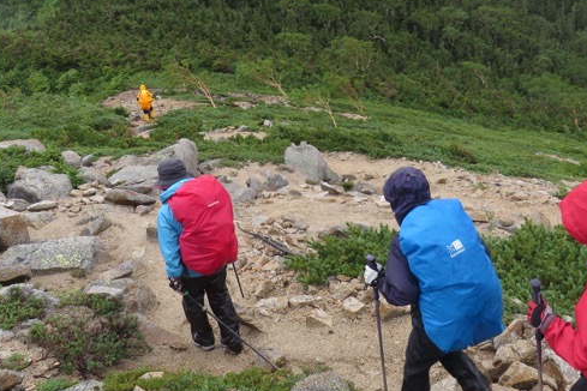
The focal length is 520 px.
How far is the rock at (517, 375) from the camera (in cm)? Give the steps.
Edge pixels: (499, 378), (538, 378)
Actual size ≈ 32.4 cm
Apparent size = 538 - 499 = 39 px
Depth = focal length × actual size / apparent size = 520 × 32.4 / 39 = 432.0 cm
